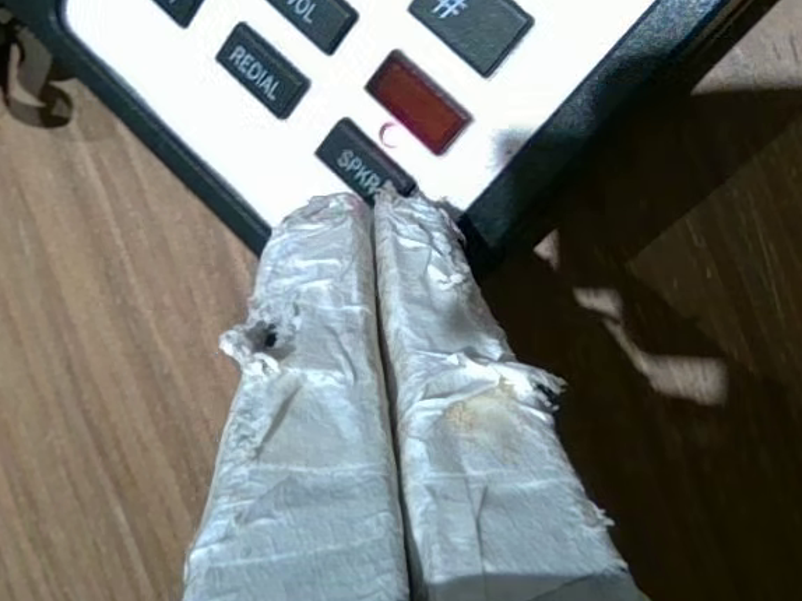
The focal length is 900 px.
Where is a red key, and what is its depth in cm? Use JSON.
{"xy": [417, 104], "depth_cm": 13.1}
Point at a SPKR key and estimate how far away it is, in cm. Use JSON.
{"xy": [358, 162], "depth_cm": 13.7}
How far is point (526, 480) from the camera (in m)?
0.082
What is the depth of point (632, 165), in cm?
15.4
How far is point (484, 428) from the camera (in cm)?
8.7
